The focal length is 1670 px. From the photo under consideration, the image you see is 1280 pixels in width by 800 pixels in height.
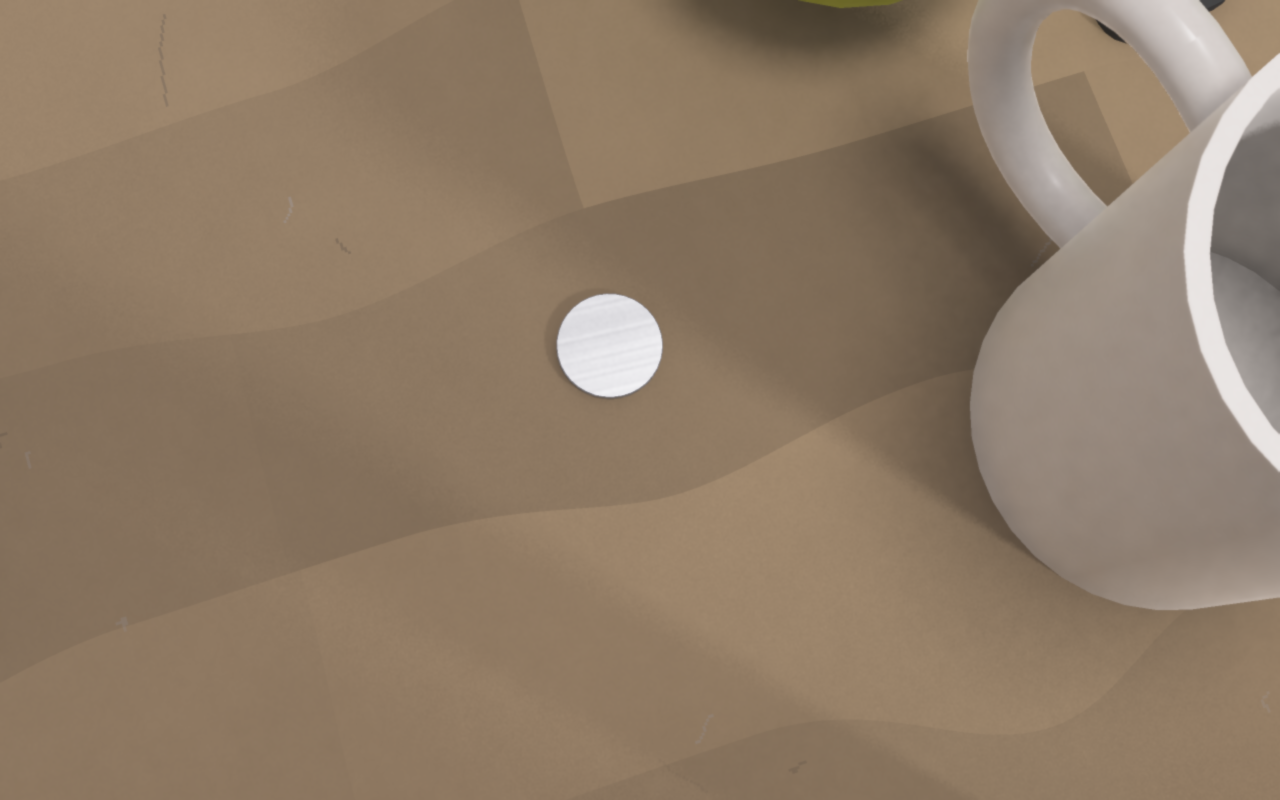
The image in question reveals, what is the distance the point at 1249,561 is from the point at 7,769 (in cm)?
19.7

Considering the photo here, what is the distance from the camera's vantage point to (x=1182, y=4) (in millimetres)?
212

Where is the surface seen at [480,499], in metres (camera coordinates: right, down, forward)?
(-0.027, 0.017, 0.287)

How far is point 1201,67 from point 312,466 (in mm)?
157

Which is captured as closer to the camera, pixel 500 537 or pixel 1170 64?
pixel 1170 64

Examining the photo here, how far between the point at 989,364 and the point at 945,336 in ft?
0.047

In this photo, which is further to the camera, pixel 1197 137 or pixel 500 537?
pixel 500 537

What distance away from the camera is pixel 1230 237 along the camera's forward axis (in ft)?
0.942

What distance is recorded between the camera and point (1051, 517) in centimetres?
26.7

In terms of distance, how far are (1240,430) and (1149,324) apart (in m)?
0.020

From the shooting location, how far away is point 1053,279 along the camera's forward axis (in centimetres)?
25.5

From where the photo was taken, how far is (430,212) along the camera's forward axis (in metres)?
0.295

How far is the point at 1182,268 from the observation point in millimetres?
193

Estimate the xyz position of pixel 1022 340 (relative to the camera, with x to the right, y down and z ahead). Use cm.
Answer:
(6.0, -0.9, 26.3)

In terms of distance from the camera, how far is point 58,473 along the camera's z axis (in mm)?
284

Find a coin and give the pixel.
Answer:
(609, 346)

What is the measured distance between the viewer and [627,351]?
0.952 ft

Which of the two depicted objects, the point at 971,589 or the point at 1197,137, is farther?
the point at 971,589
